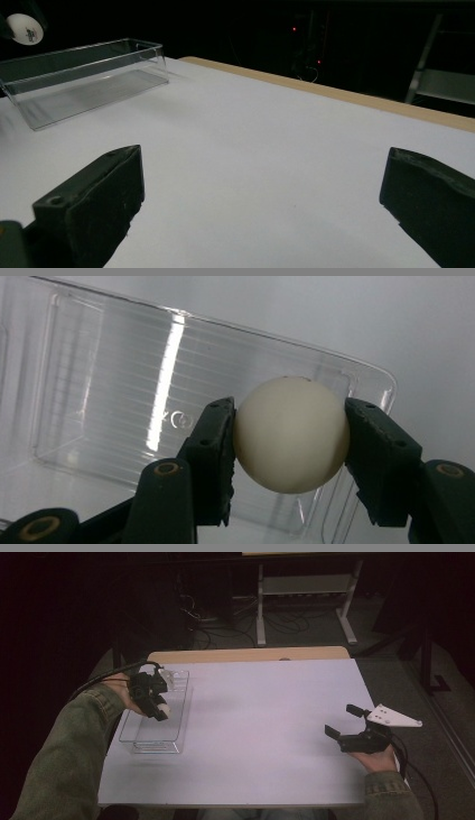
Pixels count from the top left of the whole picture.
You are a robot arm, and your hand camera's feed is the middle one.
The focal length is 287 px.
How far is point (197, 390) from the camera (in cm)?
23.8
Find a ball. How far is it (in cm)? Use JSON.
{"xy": [291, 435], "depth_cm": 7.6}
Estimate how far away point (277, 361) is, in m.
0.23
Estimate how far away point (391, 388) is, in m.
0.23
